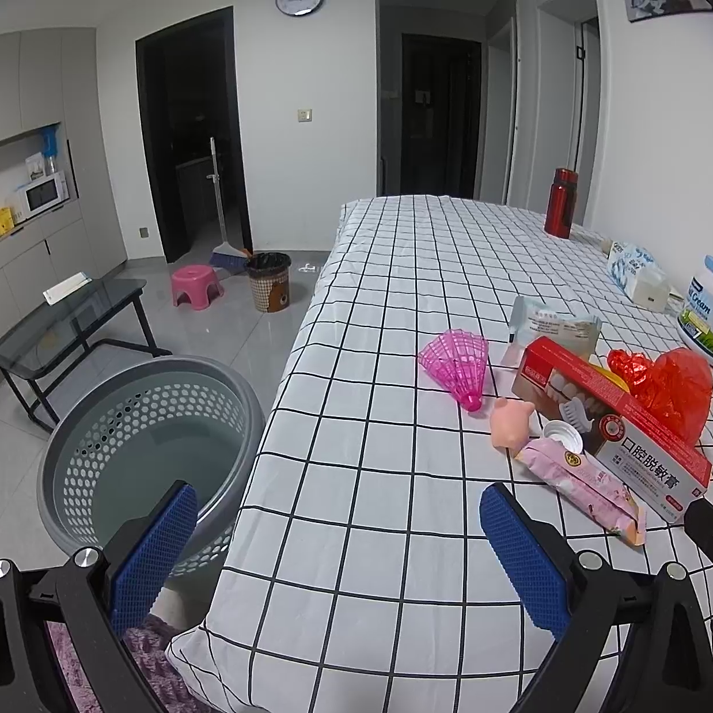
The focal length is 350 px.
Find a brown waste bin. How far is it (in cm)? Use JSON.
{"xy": [269, 283], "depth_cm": 176.2}
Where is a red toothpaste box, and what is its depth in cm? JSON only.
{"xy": [610, 421], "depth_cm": 22.1}
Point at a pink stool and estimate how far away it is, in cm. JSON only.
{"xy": [196, 285], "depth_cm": 187.7}
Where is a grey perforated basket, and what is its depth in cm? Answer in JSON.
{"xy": [150, 444], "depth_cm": 43.9}
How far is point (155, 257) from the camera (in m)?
2.600
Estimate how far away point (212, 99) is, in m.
1.980
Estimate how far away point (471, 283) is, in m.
0.483
